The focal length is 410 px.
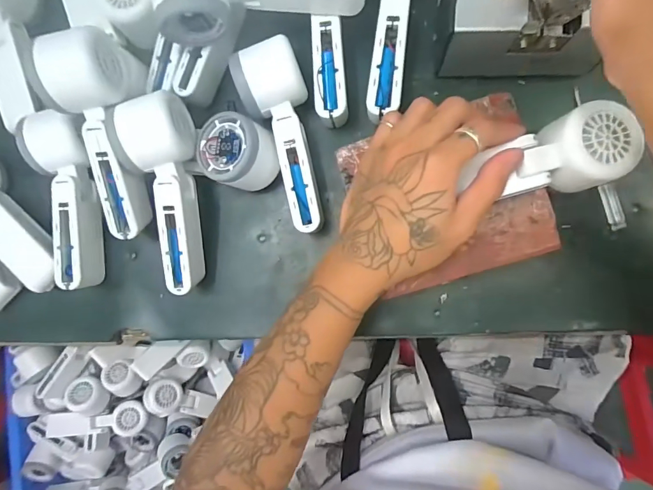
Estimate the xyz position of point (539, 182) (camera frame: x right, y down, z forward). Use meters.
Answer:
(0.152, -0.045, 0.300)

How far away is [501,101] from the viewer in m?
0.326

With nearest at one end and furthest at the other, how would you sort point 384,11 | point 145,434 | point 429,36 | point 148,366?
1. point 384,11
2. point 429,36
3. point 148,366
4. point 145,434

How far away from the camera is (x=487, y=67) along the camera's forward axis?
14.18 inches

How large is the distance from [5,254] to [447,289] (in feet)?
1.360

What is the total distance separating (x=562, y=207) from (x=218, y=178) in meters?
0.292

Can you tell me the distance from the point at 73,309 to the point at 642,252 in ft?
1.674

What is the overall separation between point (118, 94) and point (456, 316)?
337mm

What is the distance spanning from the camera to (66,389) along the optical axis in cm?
67.6

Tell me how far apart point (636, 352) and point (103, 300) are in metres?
0.925

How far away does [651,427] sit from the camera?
2.739ft

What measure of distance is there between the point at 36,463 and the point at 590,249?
96.8cm

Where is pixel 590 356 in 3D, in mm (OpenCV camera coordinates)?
(303, 128, 484)

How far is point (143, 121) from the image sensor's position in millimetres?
333

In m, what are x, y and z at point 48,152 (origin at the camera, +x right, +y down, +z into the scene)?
(-0.261, -0.087, 0.377)

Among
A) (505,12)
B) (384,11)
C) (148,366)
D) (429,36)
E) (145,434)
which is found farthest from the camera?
(145,434)

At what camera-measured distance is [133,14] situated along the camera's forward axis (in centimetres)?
35.5

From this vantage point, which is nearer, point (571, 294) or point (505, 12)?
point (505, 12)

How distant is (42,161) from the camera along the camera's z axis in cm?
36.7

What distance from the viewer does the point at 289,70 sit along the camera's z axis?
13.67 inches

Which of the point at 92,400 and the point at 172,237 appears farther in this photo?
the point at 92,400

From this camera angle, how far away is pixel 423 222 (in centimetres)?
26.7

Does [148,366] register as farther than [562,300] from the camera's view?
Yes
